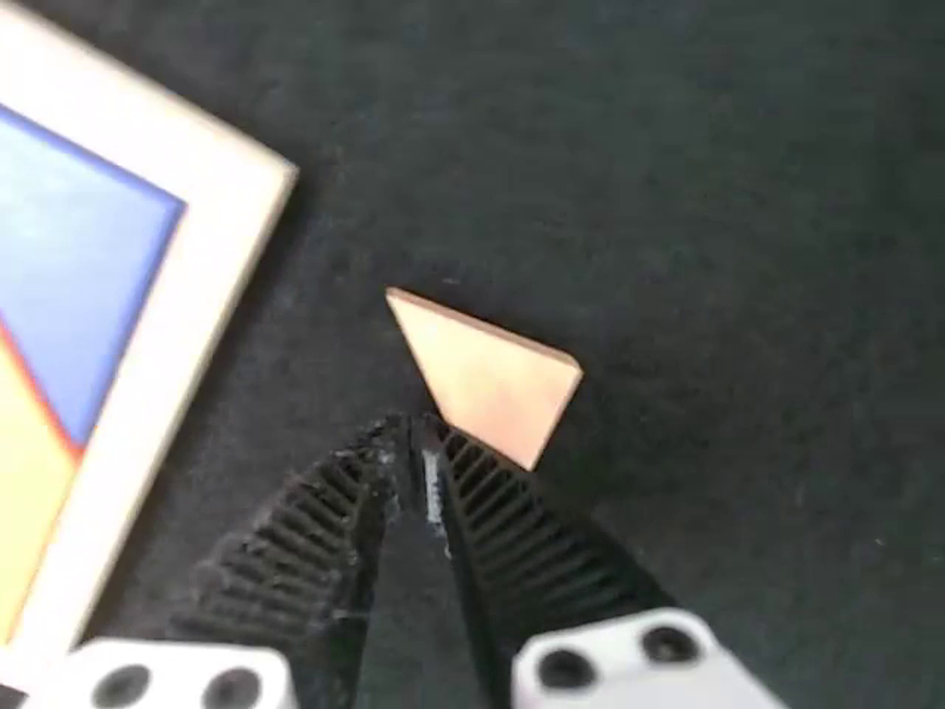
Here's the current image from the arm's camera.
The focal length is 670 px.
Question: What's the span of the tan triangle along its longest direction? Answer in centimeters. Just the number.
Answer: 3.1

